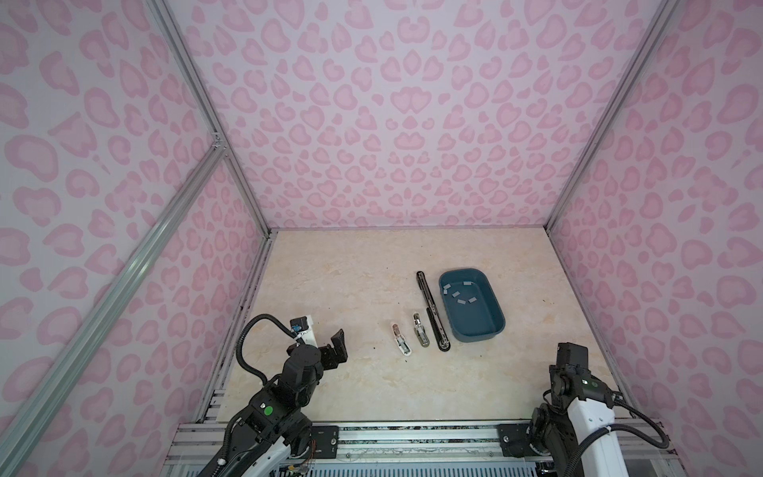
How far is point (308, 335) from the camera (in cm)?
69.2
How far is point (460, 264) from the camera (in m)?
1.121
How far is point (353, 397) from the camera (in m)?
0.825
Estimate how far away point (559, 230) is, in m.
1.218
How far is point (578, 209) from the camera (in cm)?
109.6
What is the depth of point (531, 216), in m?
1.232
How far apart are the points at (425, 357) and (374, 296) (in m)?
0.267
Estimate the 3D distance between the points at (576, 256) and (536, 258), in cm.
13.9
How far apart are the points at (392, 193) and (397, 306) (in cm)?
43.2
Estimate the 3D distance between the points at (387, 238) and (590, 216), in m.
0.731
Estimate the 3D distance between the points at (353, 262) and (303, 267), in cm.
18.9
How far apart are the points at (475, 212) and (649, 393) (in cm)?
77.4
